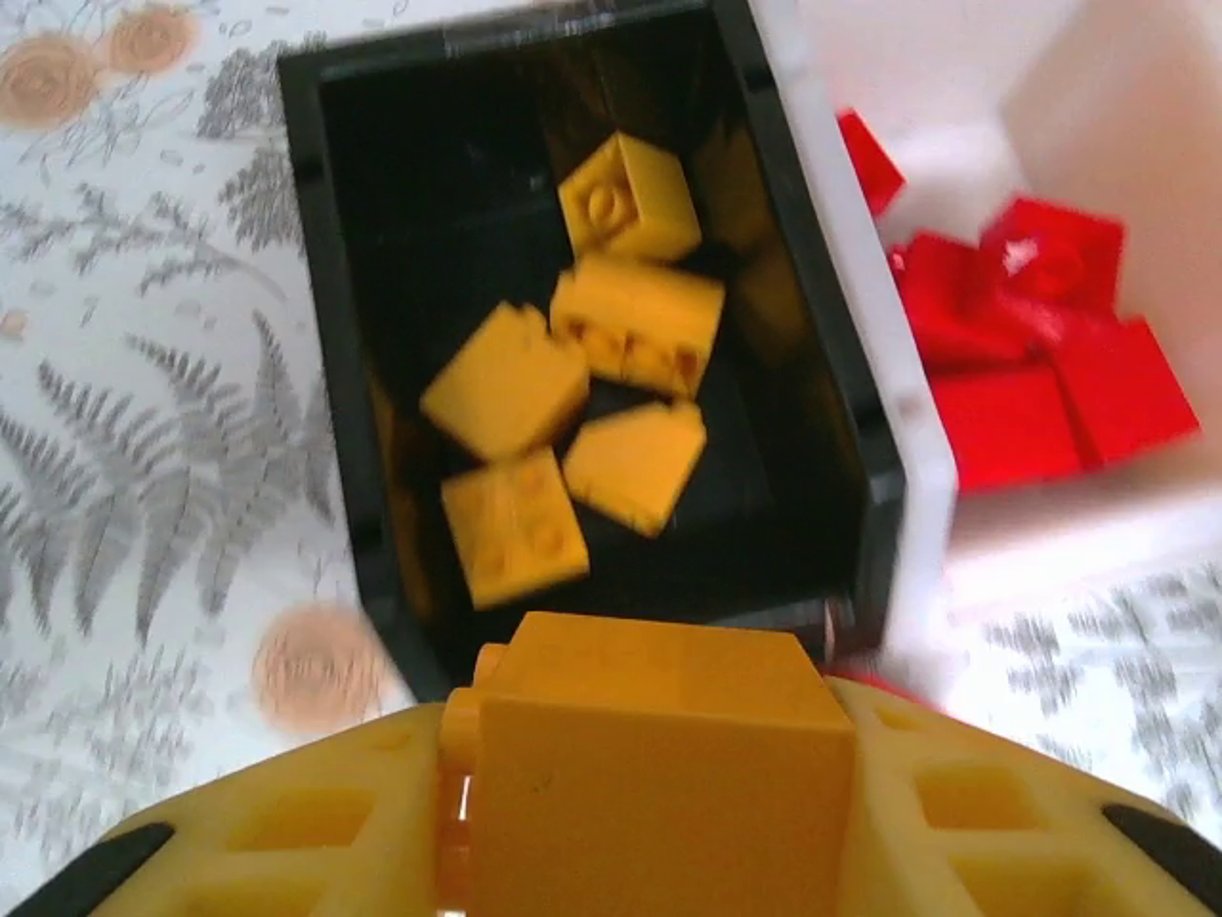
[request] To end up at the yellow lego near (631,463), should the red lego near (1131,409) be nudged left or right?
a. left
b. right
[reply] a. left
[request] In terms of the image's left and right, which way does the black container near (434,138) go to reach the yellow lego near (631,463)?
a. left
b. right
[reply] b. right
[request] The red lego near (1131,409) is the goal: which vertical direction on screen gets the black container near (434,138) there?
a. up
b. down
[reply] b. down
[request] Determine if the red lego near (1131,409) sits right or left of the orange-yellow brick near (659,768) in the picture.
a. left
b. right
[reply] b. right
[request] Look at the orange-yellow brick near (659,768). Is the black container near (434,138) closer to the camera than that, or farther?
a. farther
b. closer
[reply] a. farther
